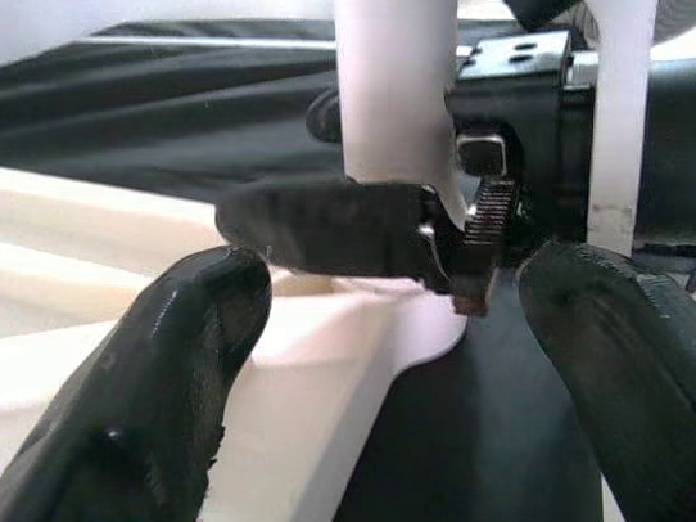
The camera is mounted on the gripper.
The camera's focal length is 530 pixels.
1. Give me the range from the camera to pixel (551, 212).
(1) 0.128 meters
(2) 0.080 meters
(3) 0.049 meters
1
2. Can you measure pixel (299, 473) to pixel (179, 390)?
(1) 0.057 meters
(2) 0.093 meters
2
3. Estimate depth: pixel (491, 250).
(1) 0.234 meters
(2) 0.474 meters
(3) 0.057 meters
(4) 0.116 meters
4
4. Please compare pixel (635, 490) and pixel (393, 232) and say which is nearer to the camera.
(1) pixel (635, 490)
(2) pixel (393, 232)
1
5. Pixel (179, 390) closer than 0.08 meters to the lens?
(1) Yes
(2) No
1
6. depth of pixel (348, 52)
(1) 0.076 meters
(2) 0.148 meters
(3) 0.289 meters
2
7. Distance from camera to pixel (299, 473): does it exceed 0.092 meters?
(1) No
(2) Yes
2
